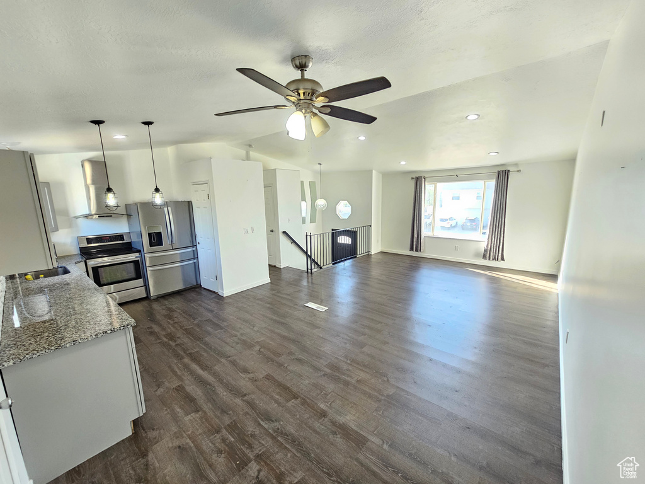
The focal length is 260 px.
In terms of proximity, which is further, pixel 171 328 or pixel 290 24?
pixel 171 328

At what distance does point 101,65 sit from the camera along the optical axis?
5.50ft

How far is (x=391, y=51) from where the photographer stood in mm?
1852

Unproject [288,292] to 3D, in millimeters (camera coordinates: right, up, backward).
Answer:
(-619, -920, -4703)

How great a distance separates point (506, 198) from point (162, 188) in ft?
23.6

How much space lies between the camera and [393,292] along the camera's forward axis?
4.61m

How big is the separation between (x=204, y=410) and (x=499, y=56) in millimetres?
3615

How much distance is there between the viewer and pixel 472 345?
293cm

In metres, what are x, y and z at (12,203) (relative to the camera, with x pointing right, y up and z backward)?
(-1.76, 0.22, -1.46)

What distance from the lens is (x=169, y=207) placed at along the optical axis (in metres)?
4.42

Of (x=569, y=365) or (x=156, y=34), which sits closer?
(x=156, y=34)

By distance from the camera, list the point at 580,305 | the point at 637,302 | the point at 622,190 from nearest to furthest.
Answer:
the point at 637,302, the point at 622,190, the point at 580,305

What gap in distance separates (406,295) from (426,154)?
2851 mm

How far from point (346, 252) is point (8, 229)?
7.43 meters

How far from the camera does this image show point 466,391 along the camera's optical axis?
2.25 metres

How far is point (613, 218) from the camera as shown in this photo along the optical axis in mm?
1209

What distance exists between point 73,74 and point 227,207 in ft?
8.95

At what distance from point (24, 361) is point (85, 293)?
1.03 meters

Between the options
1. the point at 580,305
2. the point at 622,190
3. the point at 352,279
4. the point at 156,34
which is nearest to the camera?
the point at 622,190

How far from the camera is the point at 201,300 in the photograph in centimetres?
439

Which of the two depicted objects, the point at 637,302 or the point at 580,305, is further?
the point at 580,305

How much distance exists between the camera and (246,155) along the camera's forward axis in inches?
223

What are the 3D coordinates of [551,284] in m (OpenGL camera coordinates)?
(4.39, -0.81, -4.91)
